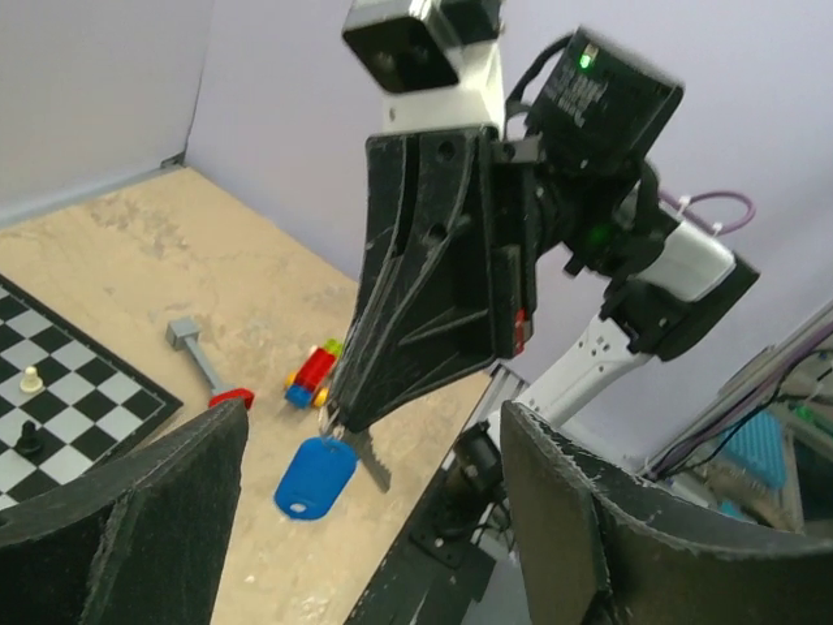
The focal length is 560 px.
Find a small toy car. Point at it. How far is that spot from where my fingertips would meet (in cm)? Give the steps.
Where the fingertips would meet: at (372, 409), depth ≈ 14.8 cm
Small toy car: at (307, 393), depth ≈ 74.1 cm
Forward = object depth - fingertip depth = 74.1 - 14.8 = 59.3 cm
Right of the fingertips ≈ -11.8 cm
Down from the fingertips ≈ 7.7 cm
Total distance = sqrt(forward^2 + right^2 + down^2) = sqrt(59.3^2 + (-11.8)^2 + 7.7^2) = 61.0 cm
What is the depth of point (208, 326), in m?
0.816
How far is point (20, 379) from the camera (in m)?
0.627
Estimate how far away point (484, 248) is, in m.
0.232
